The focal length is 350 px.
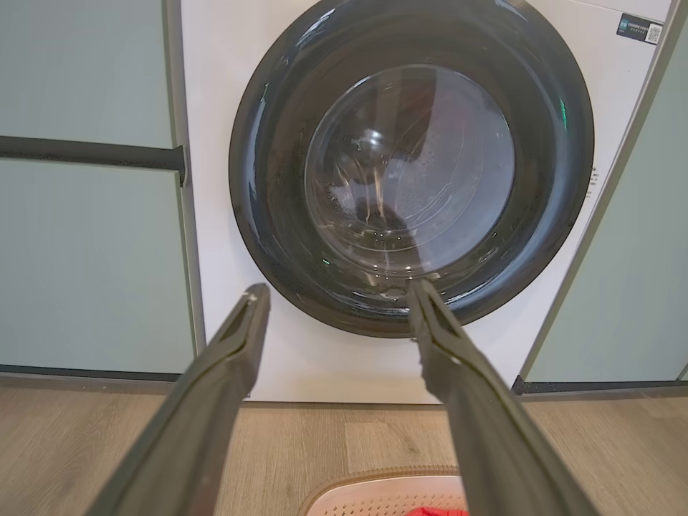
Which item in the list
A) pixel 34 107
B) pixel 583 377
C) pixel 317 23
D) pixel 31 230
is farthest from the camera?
pixel 583 377

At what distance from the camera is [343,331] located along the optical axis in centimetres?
60.9

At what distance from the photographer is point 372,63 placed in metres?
0.413

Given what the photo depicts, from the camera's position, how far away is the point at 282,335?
1.996 ft

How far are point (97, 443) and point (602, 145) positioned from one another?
955 mm

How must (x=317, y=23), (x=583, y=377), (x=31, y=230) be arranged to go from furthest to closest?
(x=583, y=377) > (x=31, y=230) > (x=317, y=23)

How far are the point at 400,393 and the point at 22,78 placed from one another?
75.8 centimetres

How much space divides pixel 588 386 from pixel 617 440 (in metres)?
0.118

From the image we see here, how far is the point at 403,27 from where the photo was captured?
0.387 metres

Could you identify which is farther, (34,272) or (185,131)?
(34,272)

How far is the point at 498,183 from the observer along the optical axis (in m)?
0.504

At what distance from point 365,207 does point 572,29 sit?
0.352 meters

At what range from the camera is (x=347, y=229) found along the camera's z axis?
0.538 meters

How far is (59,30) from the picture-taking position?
1.244ft

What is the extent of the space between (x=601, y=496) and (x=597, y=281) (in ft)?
1.285

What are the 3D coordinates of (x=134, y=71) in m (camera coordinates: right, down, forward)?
(-0.251, -0.224, 0.406)

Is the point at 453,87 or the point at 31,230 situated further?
the point at 31,230

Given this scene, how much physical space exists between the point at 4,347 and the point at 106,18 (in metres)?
0.584

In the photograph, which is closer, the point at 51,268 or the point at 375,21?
the point at 375,21

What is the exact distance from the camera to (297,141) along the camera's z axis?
1.473 feet

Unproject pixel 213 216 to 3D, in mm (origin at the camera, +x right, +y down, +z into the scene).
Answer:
(-185, -60, 496)

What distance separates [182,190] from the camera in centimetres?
48.2

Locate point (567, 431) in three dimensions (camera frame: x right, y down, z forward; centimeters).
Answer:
(48.0, 37.4, 73.9)
